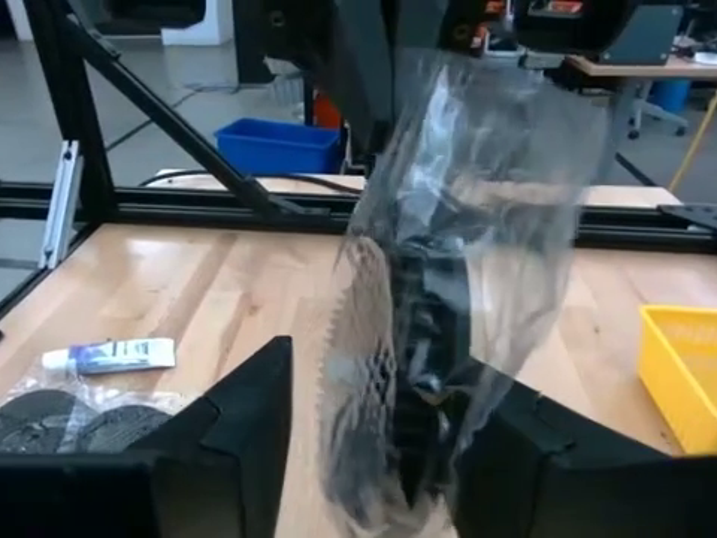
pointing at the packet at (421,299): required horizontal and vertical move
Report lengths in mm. 8 millimetres right, 25 millimetres up
